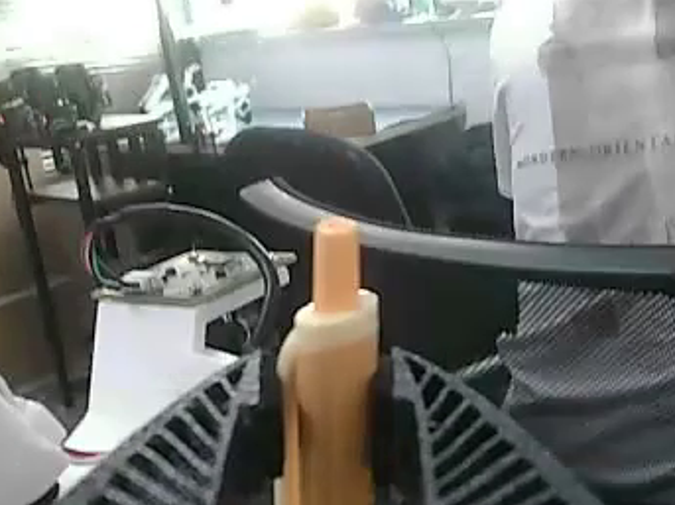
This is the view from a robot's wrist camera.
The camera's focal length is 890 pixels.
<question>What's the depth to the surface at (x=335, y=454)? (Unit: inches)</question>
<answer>5.1</answer>
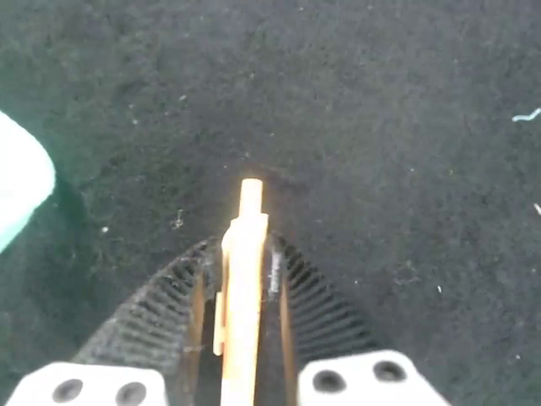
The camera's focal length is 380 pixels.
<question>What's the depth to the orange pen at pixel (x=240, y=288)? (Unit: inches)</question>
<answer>4.6</answer>
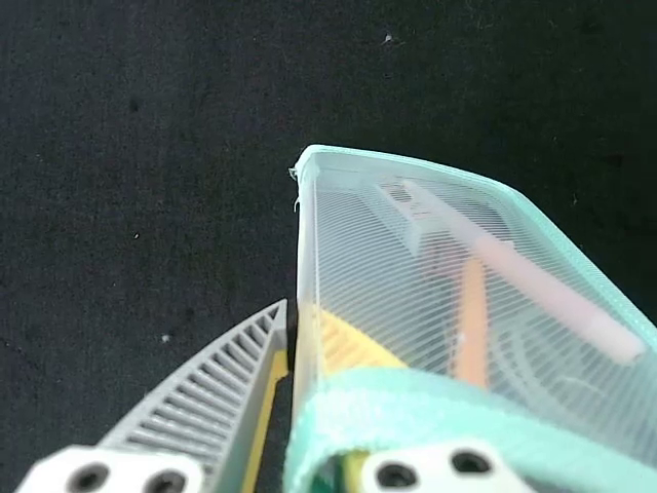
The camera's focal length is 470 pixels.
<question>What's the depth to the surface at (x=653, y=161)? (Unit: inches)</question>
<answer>8.5</answer>
